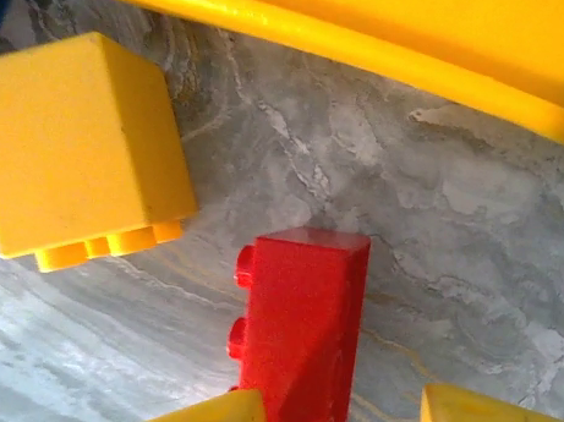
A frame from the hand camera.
Query: If the red brick at 299,351 is towed to the left on screen, is it being pulled toward the yellow brick at 75,143?
Result: yes
Query: To separate the red brick at 299,351 from the yellow brick at 75,143 by inserting the gripper between them, on which side of the red brick at 299,351 does it enter in the image, left or right?
Result: left
